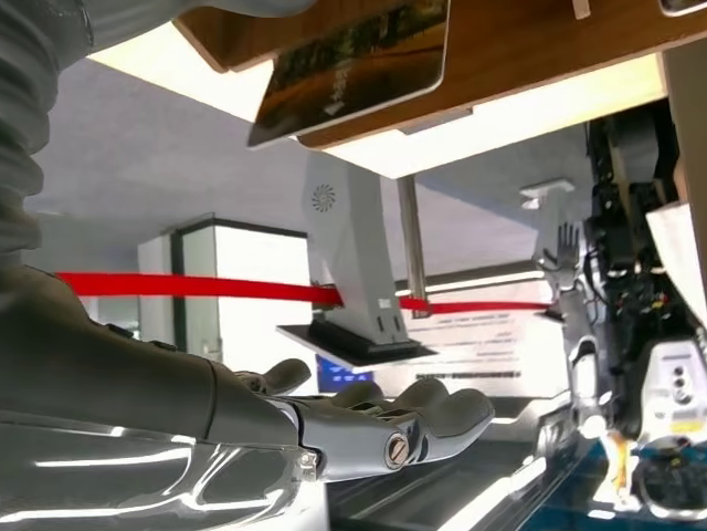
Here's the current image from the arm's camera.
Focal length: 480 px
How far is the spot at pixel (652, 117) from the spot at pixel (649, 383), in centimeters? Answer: ~138 cm
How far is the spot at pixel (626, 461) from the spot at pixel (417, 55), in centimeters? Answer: ~218 cm
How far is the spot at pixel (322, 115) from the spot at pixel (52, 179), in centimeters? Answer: ~302 cm
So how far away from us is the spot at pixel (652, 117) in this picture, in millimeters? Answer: ~711 mm
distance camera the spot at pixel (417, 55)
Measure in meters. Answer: ~0.12 m
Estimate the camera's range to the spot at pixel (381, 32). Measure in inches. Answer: ~5 in
